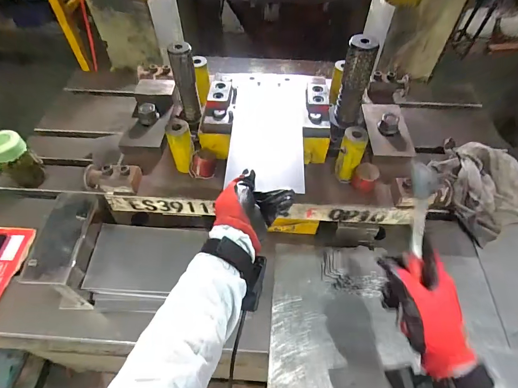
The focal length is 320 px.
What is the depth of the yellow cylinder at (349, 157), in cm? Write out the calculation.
Endpoints: (360, 126), (341, 182)
Actual span: about 10.2 cm
Span in the image = sqrt((360 - 341)^2 + (182 - 126)^2) = 59 px
Depth = focal length * actual span / span in the image = 320 * 10.2 / 59 = 55.3 cm
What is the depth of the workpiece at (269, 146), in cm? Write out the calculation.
Endpoints: (264, 86), (264, 191)
Actual span: about 18.2 cm
Span in the image = 191 - 86 = 105 px
Depth = focal length * actual span / span in the image = 320 * 18.2 / 105 = 55.5 cm
